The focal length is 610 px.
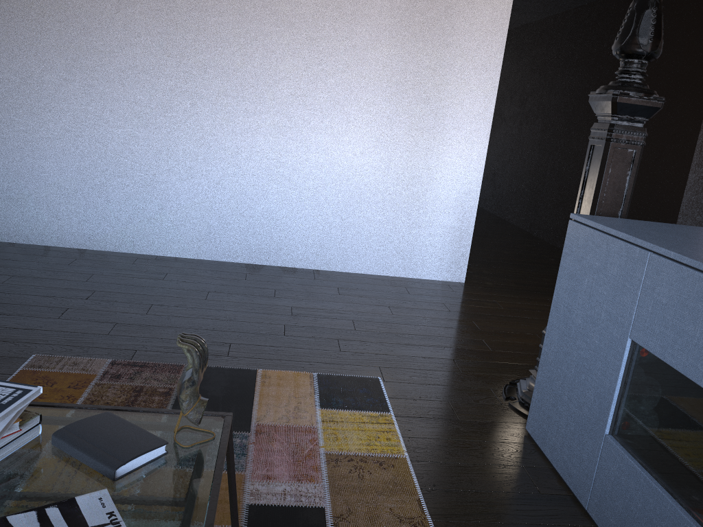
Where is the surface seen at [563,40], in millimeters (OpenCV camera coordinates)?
(2282, -2443, 6560)

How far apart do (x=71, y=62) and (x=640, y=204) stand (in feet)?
14.1

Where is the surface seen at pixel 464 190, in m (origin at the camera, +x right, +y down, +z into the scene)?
(0.78, -0.53, 4.22)

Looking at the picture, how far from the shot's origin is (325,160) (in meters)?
4.06

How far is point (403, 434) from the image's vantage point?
2.17 metres

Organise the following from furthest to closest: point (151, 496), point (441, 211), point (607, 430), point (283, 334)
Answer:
point (441, 211) → point (283, 334) → point (607, 430) → point (151, 496)

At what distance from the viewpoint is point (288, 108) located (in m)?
3.95

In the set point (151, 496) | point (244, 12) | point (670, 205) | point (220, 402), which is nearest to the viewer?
point (151, 496)

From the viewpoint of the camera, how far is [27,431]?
1149mm

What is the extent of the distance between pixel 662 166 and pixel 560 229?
1636mm

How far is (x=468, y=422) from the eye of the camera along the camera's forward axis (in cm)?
232

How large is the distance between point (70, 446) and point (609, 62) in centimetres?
574

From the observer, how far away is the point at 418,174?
4154 mm

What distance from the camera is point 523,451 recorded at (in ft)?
7.07

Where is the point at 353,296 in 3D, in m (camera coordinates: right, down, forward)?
(0.01, 0.18, 3.73)

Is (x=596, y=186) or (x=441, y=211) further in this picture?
(x=441, y=211)

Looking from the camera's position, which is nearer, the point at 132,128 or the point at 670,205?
the point at 132,128

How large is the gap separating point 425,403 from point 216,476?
1.43 meters

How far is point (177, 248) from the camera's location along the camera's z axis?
4110 mm

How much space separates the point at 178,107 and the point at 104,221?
901 millimetres

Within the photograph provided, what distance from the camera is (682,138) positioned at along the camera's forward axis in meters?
4.47

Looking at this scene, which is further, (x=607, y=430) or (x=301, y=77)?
(x=301, y=77)

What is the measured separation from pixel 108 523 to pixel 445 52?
3663mm
